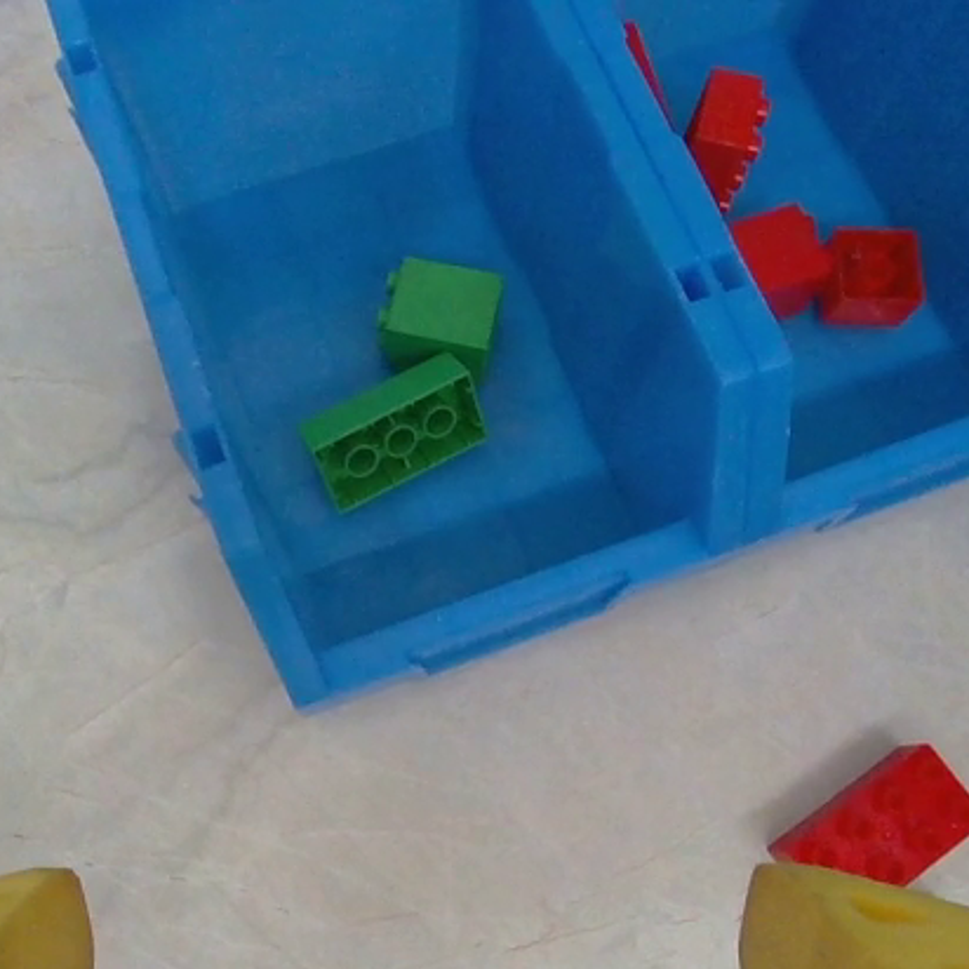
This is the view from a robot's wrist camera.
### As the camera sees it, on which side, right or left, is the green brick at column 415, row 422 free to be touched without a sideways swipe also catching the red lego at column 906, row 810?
left

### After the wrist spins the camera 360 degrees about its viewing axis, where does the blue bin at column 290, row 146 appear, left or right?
left

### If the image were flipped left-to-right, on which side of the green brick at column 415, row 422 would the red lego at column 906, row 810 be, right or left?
left

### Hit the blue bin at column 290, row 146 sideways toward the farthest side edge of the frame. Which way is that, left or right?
right

